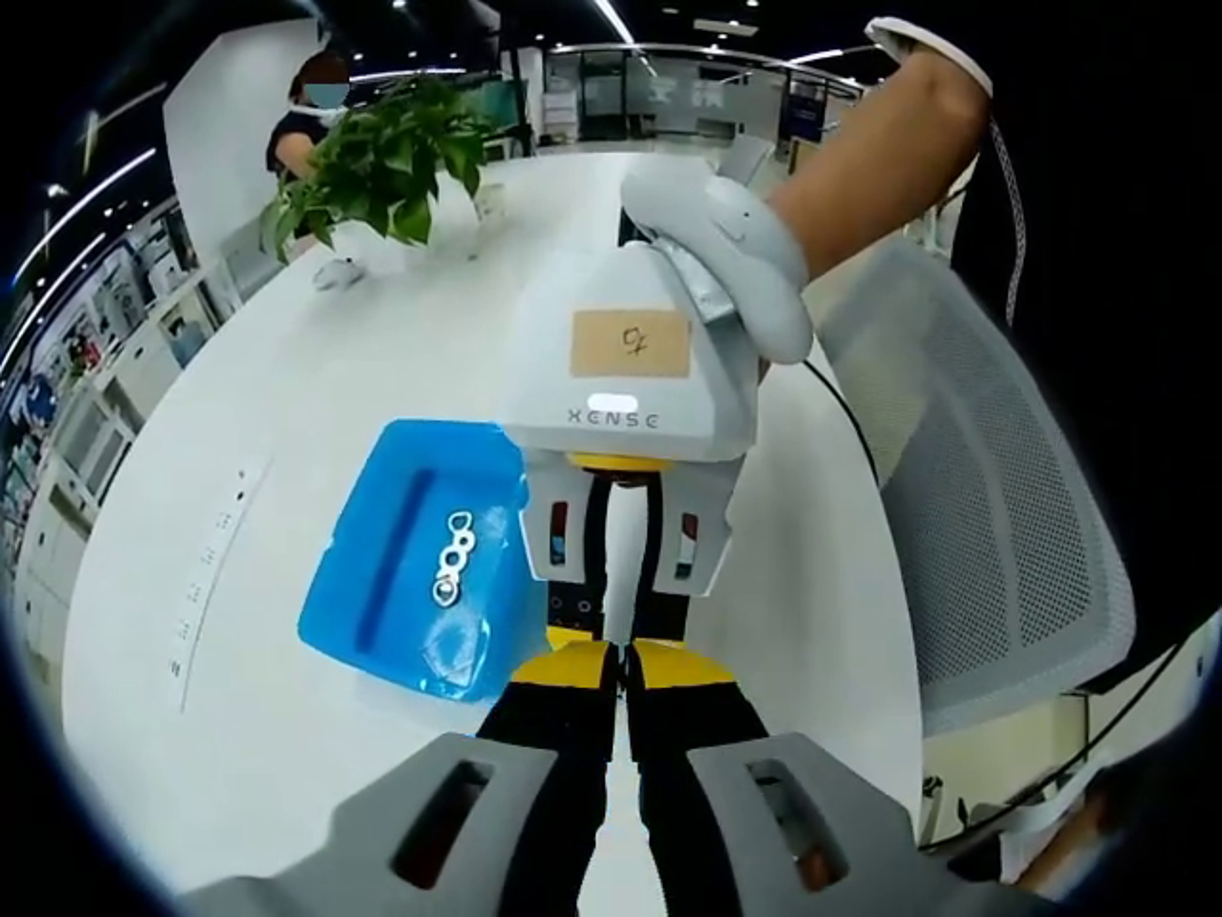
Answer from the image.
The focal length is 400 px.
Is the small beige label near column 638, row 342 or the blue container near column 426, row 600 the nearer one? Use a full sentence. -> Between the small beige label near column 638, row 342 and the blue container near column 426, row 600, the lens is nearest to the small beige label.
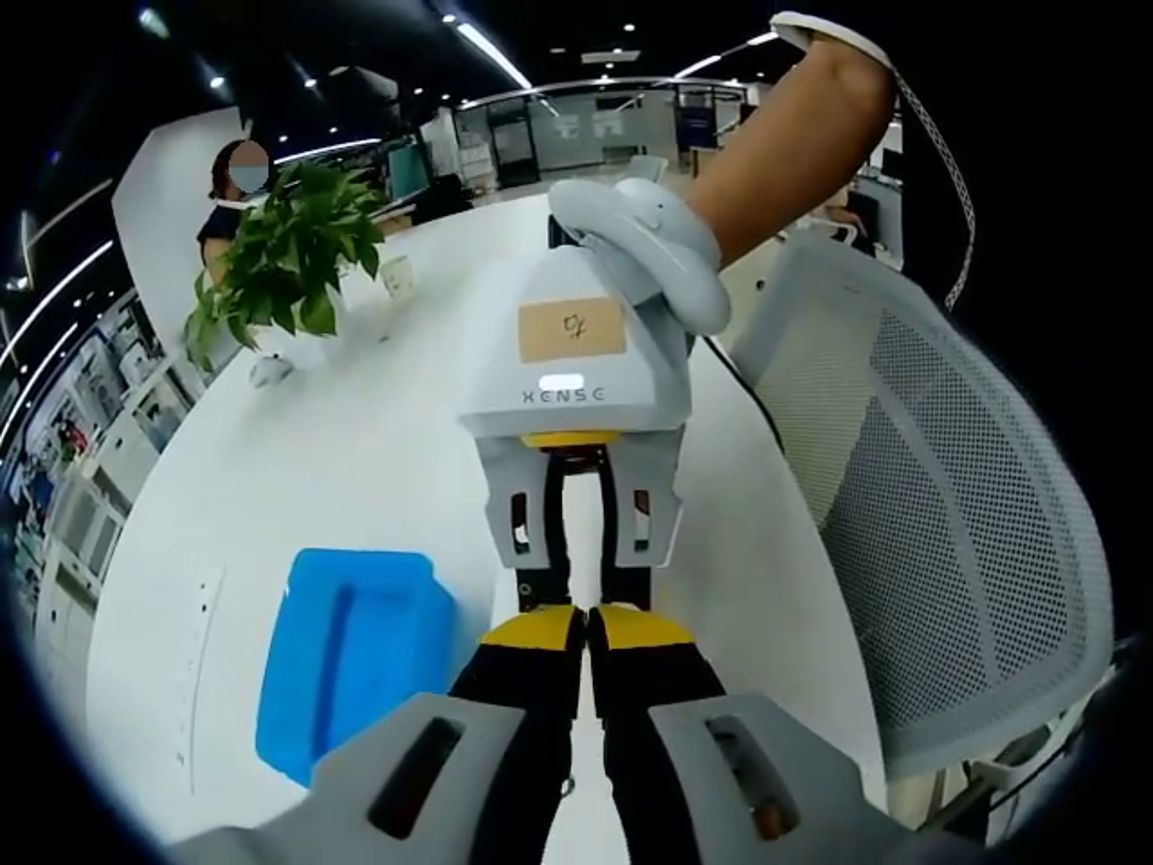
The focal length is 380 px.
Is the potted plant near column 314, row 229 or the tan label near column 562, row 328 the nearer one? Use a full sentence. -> Between the potted plant near column 314, row 229 and the tan label near column 562, row 328, the lens is nearest to the tan label.
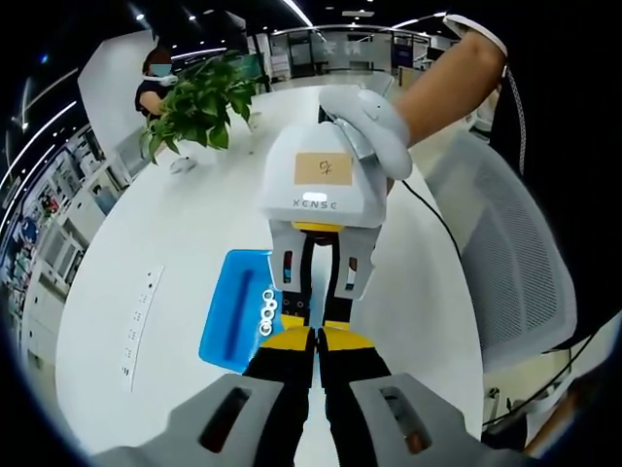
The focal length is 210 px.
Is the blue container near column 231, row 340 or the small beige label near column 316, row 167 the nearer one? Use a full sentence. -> Between the blue container near column 231, row 340 and the small beige label near column 316, row 167, the lens is nearest to the small beige label.
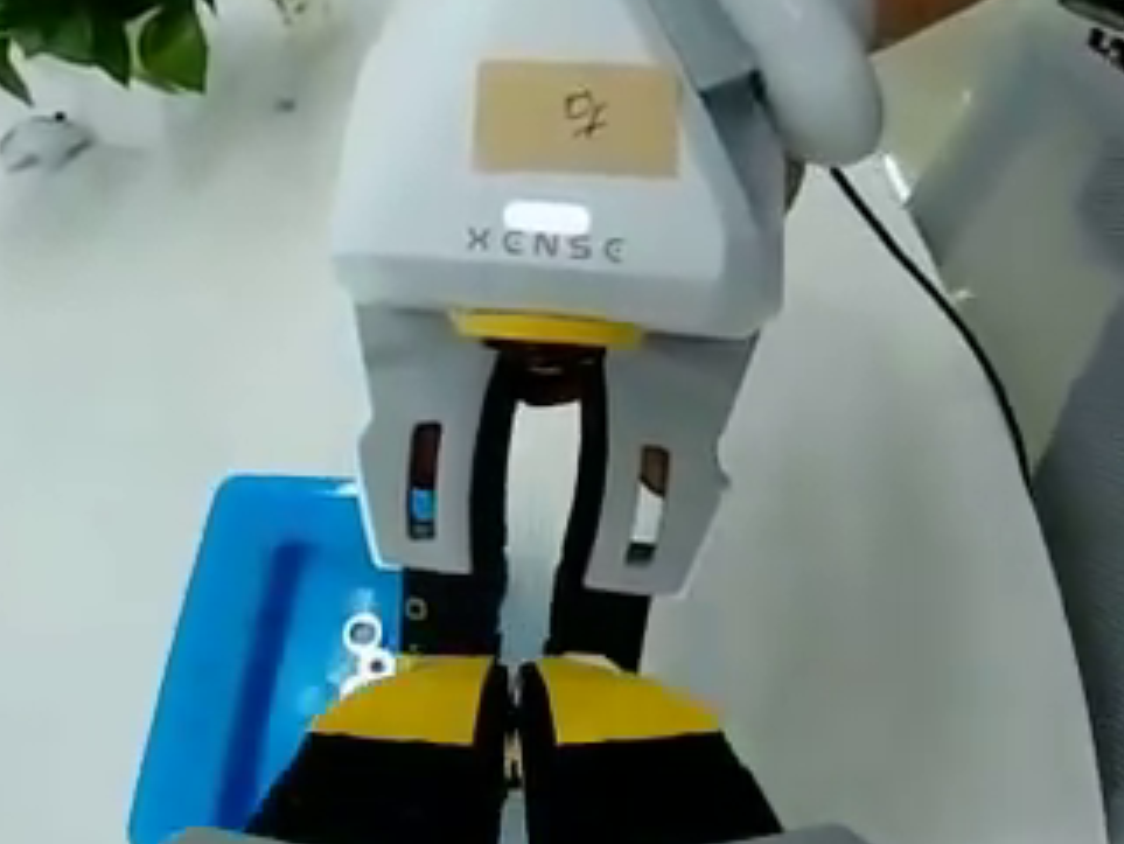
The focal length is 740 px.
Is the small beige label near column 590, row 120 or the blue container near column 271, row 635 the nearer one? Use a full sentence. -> Between the small beige label near column 590, row 120 and the blue container near column 271, row 635, the lens is nearest to the small beige label.
